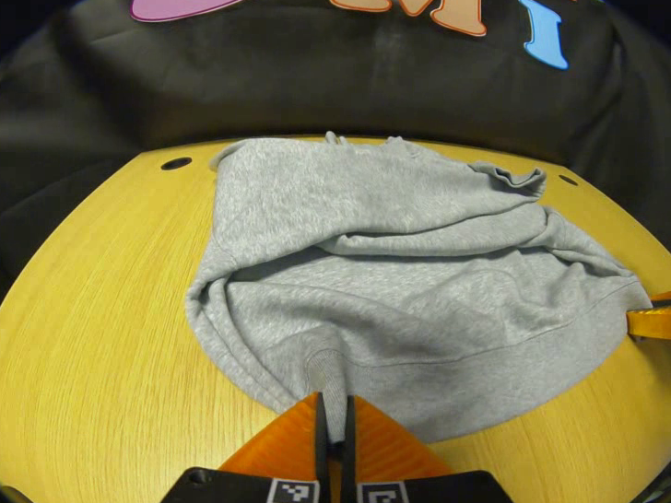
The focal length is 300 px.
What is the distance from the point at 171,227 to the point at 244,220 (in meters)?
0.103

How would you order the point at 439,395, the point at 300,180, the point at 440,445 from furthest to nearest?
the point at 300,180, the point at 439,395, the point at 440,445

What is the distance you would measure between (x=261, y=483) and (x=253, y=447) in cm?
2.6

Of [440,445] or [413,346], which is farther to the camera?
[413,346]

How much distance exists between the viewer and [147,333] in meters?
0.159

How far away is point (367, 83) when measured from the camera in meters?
0.451

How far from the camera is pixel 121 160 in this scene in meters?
0.451

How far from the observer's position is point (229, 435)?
115 mm

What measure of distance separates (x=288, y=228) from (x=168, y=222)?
147 millimetres

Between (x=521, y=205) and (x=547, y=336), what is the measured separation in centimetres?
18.0

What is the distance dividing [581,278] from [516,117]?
0.491m

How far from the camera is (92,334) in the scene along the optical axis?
0.492 feet

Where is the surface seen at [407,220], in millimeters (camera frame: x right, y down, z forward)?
(60, -30, 238)

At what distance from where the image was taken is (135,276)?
20.1cm

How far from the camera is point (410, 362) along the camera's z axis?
0.151 metres

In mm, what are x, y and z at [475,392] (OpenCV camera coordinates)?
(79, 88, 134)

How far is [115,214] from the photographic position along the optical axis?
0.939 ft

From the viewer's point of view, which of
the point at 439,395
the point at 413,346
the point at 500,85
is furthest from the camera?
the point at 500,85

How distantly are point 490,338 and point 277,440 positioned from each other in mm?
143

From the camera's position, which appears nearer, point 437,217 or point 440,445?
point 440,445

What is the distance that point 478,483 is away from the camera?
0.166ft

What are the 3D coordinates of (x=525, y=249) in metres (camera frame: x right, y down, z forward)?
(0.185, -0.008, 0.245)

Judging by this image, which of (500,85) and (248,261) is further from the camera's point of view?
(500,85)
